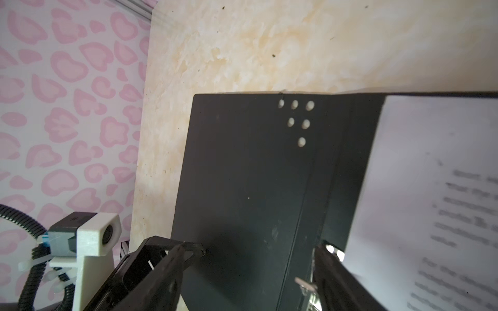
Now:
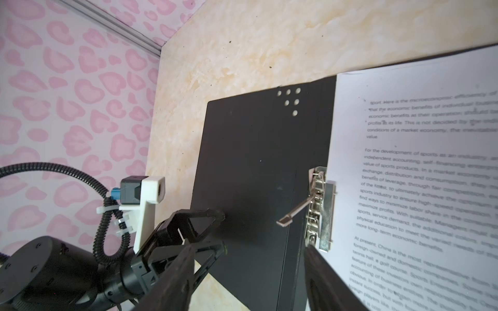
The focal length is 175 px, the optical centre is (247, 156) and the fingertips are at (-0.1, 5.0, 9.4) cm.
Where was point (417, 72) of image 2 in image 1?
out of view
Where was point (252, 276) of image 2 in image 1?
out of view
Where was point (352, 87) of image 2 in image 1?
[418, 128]
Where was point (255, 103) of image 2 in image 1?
[250, 112]
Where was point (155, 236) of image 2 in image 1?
[109, 286]
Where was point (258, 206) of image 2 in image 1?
[242, 257]
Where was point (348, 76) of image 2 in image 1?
[413, 103]
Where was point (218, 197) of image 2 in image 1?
[199, 223]
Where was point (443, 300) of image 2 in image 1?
out of view
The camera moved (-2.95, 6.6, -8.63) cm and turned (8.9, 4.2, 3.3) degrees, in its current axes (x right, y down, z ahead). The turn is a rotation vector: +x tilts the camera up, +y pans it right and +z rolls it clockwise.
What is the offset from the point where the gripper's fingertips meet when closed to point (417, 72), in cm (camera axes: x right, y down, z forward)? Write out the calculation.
Match in image 1: out of view, so can't triangulate
Depth ≈ 15.8 cm
Right of the camera ≈ 15.5 cm
Down from the camera ≈ -7.1 cm
Offset = (right, down, depth) - fingertips = (15.5, -7.1, 15.8) - (-0.1, 5.0, 9.4) = (15.6, -12.1, 6.4) cm
Between the fingers? no
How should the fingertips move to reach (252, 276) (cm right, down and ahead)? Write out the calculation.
Match in image 1: out of view, so can't triangulate
Depth ≈ 25.1 cm
Right of the camera ≈ 0.7 cm
Down from the camera ≈ 16.3 cm
Offset = (right, down, depth) - fingertips = (0.7, 16.3, 25.1) - (-0.1, 5.0, 9.4) = (0.8, 11.3, 15.7) cm
Between the fingers? no
